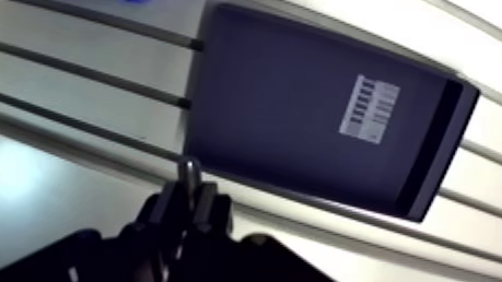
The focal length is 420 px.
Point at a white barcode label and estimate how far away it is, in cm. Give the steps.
Pixel: (374, 95)
Opposite edges: (359, 138), (379, 81)
Apparent size = sqrt((379 - 359)^2 + (138 - 81)^2) = 60 px
Real size ≈ 4.9 cm
Distance from the camera = focal length * real size / apparent size = 420 * 4.9 / 60 = 34.3 cm
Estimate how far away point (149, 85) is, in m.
0.333
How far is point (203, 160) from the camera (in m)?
0.342
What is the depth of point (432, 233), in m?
0.381
